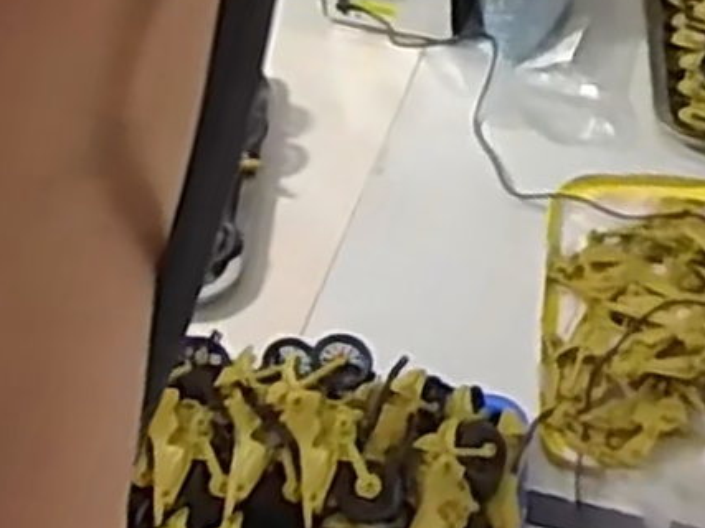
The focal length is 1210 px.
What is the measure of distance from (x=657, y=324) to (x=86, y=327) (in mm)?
725

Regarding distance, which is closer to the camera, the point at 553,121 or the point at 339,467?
the point at 339,467

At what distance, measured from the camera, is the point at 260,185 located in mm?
970

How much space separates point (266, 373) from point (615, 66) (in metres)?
0.473

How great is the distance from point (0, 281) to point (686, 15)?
961 mm

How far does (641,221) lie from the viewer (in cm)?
90.9

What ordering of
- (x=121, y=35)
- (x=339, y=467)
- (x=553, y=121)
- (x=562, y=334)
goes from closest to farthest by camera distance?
(x=121, y=35), (x=339, y=467), (x=562, y=334), (x=553, y=121)

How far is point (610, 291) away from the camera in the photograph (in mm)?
860

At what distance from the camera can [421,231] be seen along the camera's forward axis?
94.7cm

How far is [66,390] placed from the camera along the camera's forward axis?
0.128m

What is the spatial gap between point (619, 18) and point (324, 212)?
33.3cm

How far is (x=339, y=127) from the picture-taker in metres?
1.022

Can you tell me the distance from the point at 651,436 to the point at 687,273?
0.133 meters

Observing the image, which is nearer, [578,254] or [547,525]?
[547,525]

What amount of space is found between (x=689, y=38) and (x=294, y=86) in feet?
1.096

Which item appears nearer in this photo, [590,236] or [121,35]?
[121,35]

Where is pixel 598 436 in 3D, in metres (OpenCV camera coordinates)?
(0.166, 0.116, 0.801)

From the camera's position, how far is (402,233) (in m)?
0.946

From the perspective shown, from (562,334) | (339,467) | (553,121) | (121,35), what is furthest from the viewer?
(553,121)

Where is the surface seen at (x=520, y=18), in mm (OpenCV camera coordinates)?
(144, -209, 1034)

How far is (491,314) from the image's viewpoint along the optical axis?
2.910ft

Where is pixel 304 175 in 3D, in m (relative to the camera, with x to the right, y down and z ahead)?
(-0.037, -0.070, 0.986)

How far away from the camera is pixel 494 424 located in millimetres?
776
